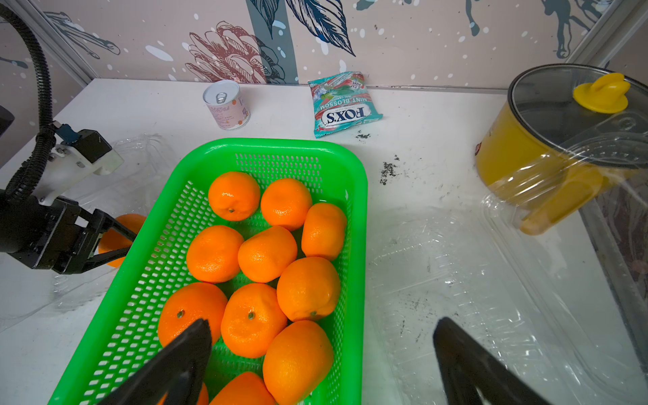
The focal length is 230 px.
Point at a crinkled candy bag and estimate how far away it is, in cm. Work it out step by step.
Position in the image: (345, 108)
Endpoints: (314, 109), (368, 93)
Size in pixels = sqrt((368 - 314)**2 + (109 - 93)**2) = 56 px
Physical size ~ 11.5 cm
Distance from the camera = focal length * physical size / size in pixels = 230 * 11.5 / 56 = 47.2 cm
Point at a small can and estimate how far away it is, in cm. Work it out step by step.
Position in the image: (221, 96)
Endpoints: (210, 111), (242, 98)
Size in pixels = sqrt((242 - 210)**2 + (111 - 98)**2) = 35 px
Physical size ~ 6.8 cm
Distance from the camera = focal length * physical size / size in pixels = 230 * 6.8 / 35 = 44.7 cm
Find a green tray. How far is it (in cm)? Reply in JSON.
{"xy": [118, 345], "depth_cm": 23.7}
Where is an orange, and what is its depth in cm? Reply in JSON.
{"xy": [255, 319], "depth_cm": 25.1}
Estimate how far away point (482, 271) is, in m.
0.313
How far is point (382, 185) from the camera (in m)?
0.393
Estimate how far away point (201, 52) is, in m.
0.569
